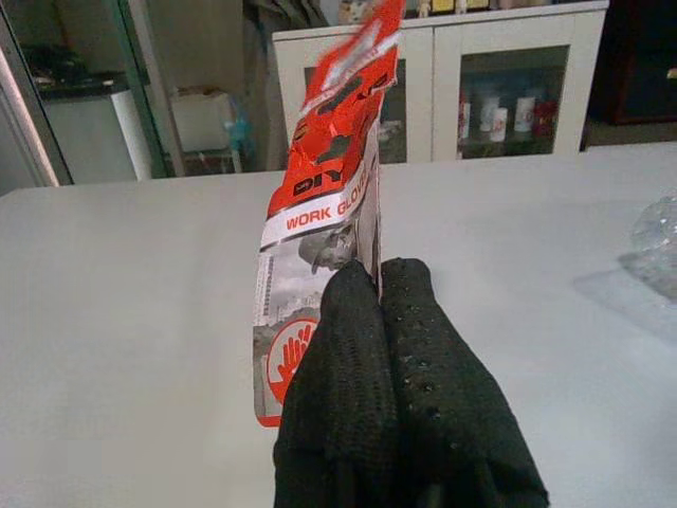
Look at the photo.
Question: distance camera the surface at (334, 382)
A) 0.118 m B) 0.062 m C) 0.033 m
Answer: B)

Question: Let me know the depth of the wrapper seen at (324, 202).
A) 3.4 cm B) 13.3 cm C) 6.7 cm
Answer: B)

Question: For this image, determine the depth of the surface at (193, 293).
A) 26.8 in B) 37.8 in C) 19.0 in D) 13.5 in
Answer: D)

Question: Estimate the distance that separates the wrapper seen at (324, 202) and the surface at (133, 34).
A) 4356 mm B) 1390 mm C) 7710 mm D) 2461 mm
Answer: B)

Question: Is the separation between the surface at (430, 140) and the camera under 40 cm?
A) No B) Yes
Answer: A)

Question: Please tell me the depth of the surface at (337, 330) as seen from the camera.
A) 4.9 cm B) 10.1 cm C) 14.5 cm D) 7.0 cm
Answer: D)

